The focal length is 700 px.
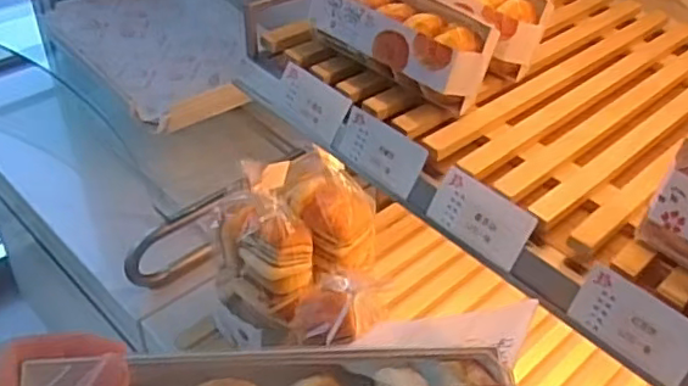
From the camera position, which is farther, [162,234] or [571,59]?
[162,234]

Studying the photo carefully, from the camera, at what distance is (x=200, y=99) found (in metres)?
1.075

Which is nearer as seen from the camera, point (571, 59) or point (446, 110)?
point (446, 110)

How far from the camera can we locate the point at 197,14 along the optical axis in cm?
128.3

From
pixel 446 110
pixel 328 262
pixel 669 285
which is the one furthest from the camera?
pixel 328 262

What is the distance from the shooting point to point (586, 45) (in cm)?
77.1

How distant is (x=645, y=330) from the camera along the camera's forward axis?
1.578 feet

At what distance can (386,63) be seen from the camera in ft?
2.081

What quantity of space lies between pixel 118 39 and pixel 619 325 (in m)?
0.981

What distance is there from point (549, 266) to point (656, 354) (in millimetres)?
100

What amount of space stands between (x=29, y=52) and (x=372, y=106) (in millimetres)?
900

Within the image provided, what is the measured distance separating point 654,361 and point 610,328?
3.6cm

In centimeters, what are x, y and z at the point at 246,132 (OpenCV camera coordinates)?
(-16.1, -10.3, 119.6)

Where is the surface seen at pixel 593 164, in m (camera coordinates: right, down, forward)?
(0.220, -0.024, 0.600)

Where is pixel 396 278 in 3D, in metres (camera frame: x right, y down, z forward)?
(0.078, 0.124, 1.029)

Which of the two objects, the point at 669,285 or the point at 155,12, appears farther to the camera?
the point at 155,12

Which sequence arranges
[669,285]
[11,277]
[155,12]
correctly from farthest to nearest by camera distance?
[11,277], [155,12], [669,285]

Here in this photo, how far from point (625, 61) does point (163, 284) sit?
0.659 m

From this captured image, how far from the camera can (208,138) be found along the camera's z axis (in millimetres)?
1197

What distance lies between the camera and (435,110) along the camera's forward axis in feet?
2.122

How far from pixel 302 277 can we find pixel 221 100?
1.392ft

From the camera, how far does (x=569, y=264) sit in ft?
1.766

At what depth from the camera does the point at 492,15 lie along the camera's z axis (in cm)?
64.7
